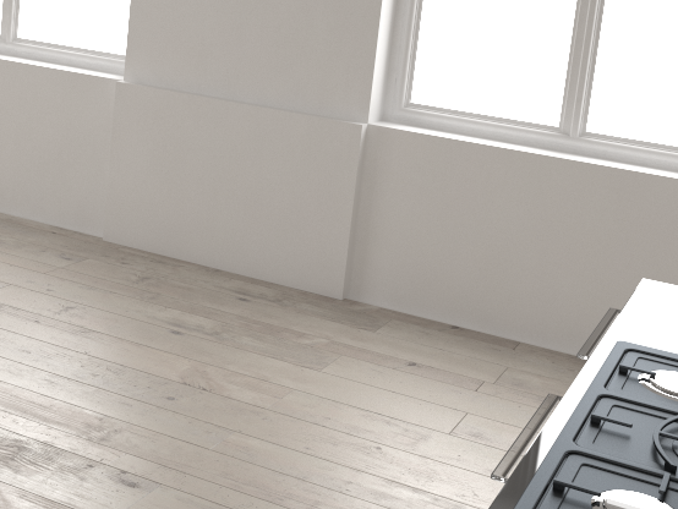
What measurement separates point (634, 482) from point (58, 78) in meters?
4.59

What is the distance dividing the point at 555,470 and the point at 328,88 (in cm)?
358

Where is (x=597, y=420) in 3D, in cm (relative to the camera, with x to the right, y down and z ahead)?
(40, 25, 173)

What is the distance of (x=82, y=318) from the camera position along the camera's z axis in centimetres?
445

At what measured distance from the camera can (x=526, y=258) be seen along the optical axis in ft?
15.5

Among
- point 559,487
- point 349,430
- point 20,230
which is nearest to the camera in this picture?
point 559,487

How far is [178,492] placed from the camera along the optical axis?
3201 mm

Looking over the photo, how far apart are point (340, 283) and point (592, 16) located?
65.0 inches

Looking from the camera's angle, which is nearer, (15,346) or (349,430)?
(349,430)

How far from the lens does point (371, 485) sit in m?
3.38

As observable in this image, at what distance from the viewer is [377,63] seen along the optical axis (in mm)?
4861

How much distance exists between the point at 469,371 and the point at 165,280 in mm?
1508

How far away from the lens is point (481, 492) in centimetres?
342

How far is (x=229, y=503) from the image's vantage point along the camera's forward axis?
3178 mm

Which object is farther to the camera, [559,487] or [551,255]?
[551,255]

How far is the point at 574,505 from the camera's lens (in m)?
1.46

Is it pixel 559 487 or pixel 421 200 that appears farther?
pixel 421 200

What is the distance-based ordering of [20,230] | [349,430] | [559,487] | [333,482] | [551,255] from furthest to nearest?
[20,230]
[551,255]
[349,430]
[333,482]
[559,487]

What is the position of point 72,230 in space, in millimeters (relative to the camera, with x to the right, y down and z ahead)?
(-1392, -127, 5670)

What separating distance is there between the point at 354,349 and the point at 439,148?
984mm

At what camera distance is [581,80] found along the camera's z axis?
4.63m

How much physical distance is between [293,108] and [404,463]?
2.05 meters

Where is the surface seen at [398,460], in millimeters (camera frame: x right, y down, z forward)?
(188, 648, 3562)
